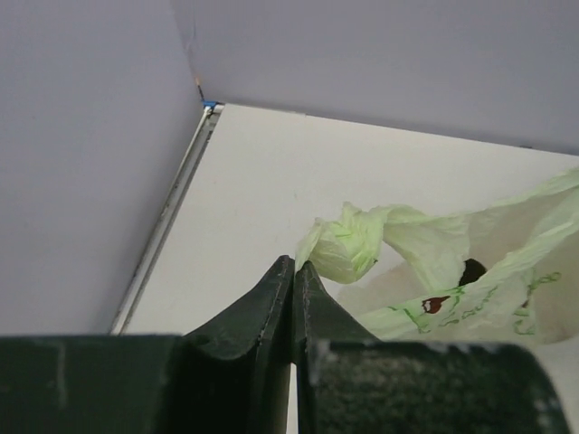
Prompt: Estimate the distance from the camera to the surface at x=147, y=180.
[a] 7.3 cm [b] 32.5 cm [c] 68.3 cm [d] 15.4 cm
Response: [c]

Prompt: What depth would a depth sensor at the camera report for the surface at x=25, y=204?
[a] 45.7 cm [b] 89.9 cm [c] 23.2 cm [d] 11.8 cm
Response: [a]

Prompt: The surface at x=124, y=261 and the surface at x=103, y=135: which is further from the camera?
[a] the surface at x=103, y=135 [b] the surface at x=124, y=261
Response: [b]

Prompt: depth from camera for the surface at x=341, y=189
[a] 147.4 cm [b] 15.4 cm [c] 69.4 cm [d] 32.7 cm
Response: [c]

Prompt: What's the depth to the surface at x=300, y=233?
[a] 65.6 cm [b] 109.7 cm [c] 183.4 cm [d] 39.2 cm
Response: [a]

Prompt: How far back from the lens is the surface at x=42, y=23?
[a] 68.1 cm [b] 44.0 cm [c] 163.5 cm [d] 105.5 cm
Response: [b]

